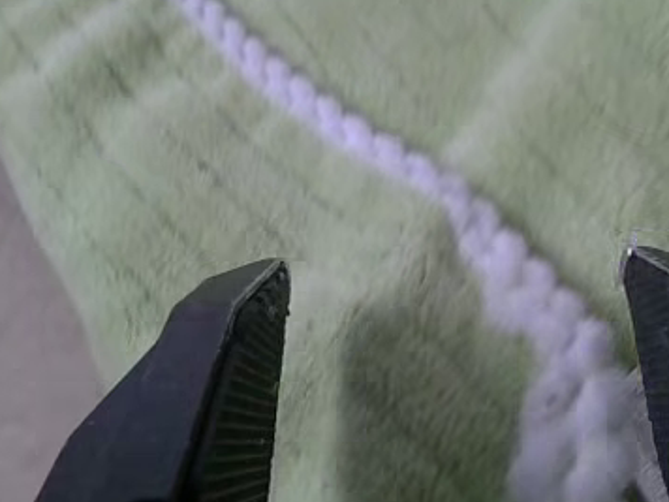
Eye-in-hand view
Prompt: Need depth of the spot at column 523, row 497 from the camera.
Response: Roughly 93 millimetres.

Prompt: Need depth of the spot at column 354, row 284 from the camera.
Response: Roughly 117 millimetres.

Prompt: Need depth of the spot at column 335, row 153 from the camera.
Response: Roughly 135 millimetres.

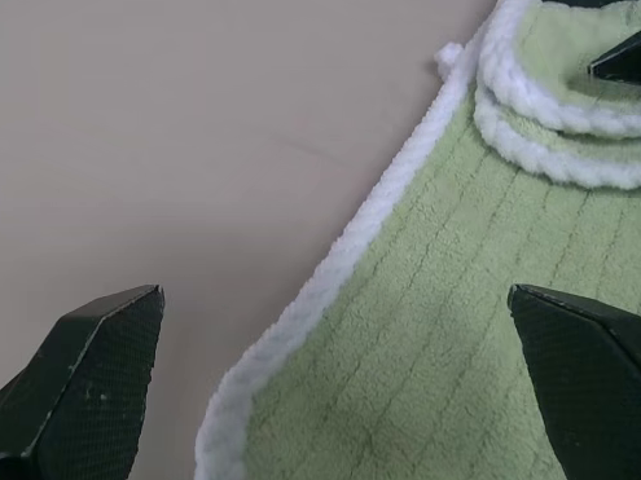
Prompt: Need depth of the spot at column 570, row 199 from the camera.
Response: Roughly 174 millimetres.

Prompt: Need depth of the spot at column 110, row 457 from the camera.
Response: Roughly 70 millimetres.

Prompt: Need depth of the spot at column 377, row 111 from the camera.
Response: Roughly 208 millimetres.

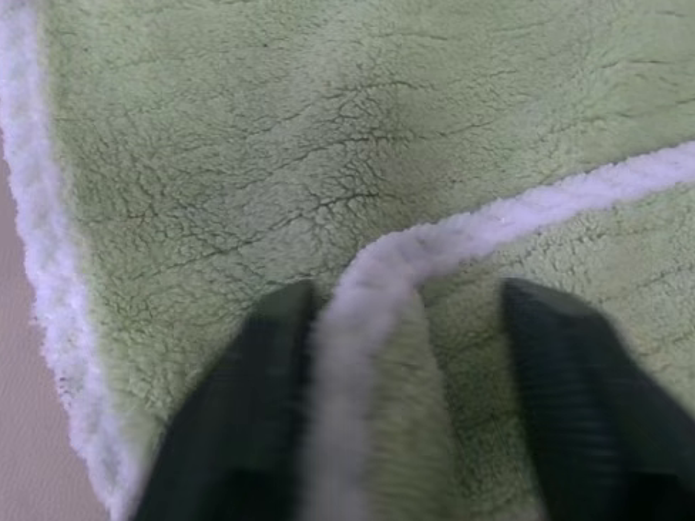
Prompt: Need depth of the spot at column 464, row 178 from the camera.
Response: Roughly 108 millimetres.

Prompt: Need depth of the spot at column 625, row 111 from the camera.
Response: Roughly 117 millimetres.

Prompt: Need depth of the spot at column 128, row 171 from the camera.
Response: Roughly 103 millimetres.

